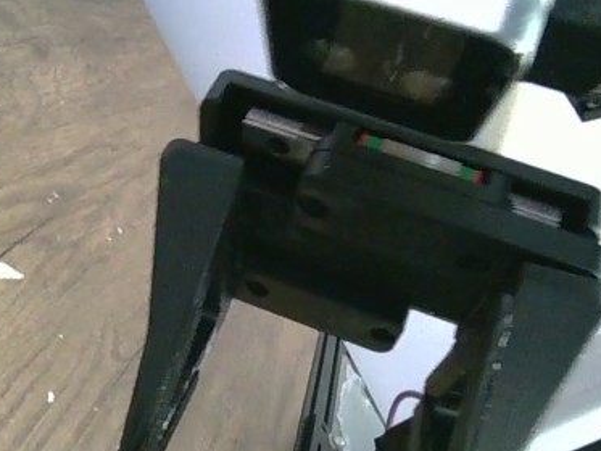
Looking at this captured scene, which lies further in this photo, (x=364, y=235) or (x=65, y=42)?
(x=65, y=42)

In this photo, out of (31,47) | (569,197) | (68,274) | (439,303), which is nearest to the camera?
(569,197)

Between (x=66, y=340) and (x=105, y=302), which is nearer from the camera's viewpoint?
(x=66, y=340)

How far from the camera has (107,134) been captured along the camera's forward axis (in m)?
0.49

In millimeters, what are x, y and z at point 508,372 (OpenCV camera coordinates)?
(43, 31, 134)

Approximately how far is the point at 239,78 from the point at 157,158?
40.5 centimetres

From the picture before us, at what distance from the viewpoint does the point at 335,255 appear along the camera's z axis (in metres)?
0.18

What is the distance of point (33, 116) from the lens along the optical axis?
406 mm

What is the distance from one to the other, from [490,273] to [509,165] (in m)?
0.03

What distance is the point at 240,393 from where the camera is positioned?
1.722ft

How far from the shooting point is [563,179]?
0.516 feet

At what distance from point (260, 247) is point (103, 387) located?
0.740 ft

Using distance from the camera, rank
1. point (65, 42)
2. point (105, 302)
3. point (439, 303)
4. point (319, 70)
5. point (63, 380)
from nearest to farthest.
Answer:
point (319, 70) < point (439, 303) < point (63, 380) < point (105, 302) < point (65, 42)

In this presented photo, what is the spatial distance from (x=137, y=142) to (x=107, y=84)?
0.174 ft

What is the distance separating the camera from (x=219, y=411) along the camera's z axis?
481 millimetres

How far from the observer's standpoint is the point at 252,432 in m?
0.52

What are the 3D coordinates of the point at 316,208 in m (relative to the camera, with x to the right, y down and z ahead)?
(0.004, -0.004, 0.155)

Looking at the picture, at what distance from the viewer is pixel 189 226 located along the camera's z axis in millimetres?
141

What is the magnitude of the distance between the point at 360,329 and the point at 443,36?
0.11 metres

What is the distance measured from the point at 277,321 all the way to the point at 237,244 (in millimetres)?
506

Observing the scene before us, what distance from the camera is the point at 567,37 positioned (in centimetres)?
10.1

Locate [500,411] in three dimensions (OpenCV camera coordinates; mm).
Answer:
(41, 38, 131)

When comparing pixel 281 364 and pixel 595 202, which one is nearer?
pixel 595 202
